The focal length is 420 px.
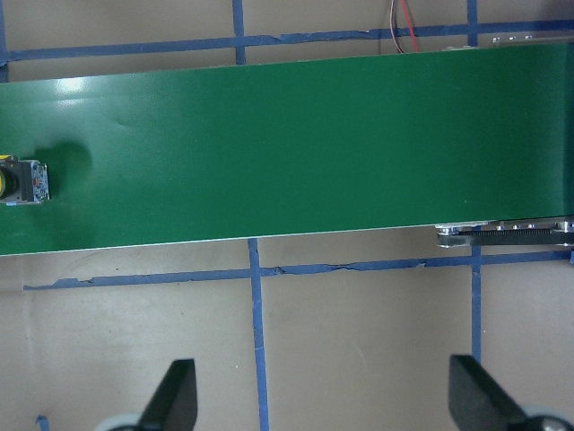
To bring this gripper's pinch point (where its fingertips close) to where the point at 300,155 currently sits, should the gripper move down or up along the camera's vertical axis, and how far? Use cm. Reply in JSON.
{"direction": "up", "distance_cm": 11.0}

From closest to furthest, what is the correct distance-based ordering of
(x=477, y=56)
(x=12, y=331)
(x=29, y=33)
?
(x=477, y=56), (x=29, y=33), (x=12, y=331)

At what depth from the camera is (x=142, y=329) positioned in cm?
45.6

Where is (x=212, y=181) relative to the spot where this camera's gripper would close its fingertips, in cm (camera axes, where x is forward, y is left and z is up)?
(20.7, 7.9, 8.7)

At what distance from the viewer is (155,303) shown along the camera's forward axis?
17.81 inches

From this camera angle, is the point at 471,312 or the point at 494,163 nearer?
the point at 494,163

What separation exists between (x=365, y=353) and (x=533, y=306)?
0.627 feet

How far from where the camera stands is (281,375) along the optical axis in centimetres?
46.3

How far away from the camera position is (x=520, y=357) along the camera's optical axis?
46.3 centimetres

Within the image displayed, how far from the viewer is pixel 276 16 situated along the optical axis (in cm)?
41.6

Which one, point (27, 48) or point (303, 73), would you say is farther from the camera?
point (27, 48)

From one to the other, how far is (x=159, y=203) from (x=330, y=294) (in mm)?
205

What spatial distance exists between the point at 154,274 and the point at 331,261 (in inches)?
7.50

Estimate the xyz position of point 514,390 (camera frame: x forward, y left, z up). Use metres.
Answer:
(0.468, -0.254, -0.197)

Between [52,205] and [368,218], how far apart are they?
0.916 ft

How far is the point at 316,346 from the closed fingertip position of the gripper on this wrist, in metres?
0.312

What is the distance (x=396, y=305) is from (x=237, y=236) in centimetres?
20.1

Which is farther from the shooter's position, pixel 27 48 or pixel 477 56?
pixel 27 48

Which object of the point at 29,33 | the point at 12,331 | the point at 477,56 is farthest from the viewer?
the point at 12,331

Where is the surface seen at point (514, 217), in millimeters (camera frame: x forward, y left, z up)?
(371, -201, -2)

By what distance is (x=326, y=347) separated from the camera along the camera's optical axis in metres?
0.460

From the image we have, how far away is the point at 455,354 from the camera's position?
1.517ft

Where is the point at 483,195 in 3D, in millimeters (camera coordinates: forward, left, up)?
(369, -173, 18)

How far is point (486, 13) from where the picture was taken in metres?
0.418

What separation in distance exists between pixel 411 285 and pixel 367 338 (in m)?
0.075

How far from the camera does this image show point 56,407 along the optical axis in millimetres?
465

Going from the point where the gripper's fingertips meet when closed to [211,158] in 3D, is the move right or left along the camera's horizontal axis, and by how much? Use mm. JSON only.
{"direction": "left", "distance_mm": 80}
